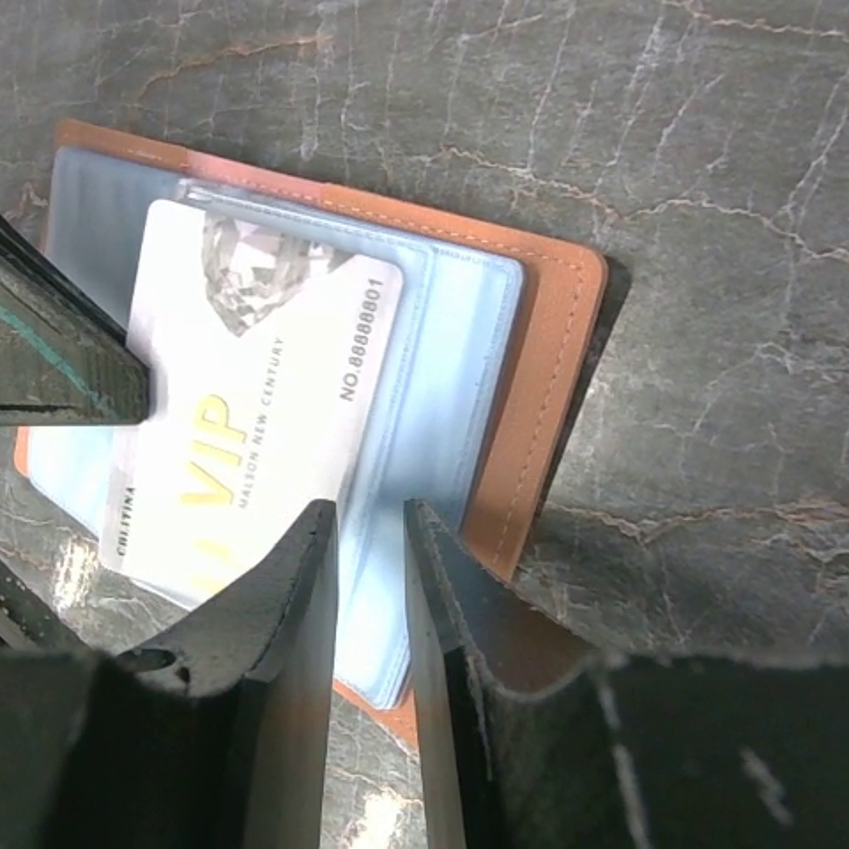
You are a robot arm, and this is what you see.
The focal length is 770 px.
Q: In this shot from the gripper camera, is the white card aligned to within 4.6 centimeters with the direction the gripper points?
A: Yes.
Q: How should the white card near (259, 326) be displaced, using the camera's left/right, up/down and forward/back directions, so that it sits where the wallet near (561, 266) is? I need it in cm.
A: right by 5.8, then up by 0.9, then back by 1.7
